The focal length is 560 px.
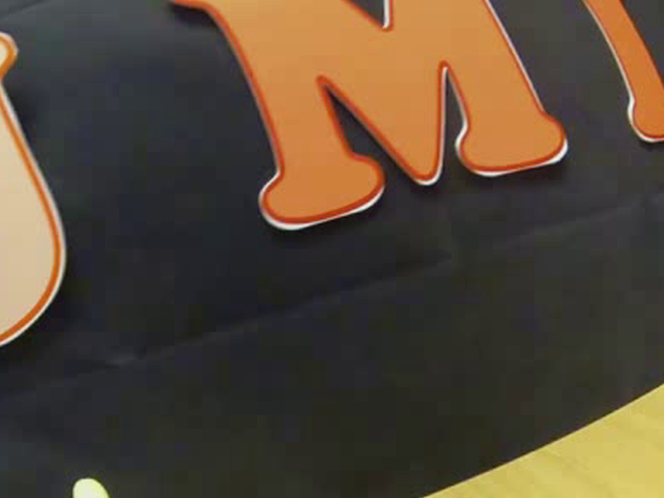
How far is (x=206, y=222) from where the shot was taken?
50.4cm

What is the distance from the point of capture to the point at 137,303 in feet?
1.597

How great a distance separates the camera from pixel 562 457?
2.237 feet

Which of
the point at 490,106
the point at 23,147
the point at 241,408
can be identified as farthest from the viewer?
the point at 490,106

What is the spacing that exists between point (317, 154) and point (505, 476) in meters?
0.510

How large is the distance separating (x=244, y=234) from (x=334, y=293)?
0.365 ft

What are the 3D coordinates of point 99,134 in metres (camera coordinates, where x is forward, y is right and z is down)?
(0.471, -0.199, -0.127)

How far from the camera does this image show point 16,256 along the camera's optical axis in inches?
17.51

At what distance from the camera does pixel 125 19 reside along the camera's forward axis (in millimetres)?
479

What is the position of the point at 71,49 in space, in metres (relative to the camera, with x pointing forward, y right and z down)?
(0.464, -0.218, -0.230)

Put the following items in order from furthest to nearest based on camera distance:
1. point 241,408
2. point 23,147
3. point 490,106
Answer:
point 490,106, point 241,408, point 23,147

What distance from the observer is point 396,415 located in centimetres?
60.2

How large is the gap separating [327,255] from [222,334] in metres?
0.136

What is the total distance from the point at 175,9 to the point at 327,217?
271 millimetres

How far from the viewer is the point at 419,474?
631 mm

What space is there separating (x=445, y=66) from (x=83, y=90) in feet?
1.233

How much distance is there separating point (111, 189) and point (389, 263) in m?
0.284

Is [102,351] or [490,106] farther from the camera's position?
[490,106]

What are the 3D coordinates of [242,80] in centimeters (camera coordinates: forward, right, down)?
(51.2, -6.9, -18.4)

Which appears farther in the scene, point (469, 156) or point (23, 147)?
point (469, 156)

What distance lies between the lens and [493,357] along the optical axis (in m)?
0.637

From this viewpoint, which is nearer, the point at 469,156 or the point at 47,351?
the point at 47,351

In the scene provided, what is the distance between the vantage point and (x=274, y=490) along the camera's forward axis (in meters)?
0.568
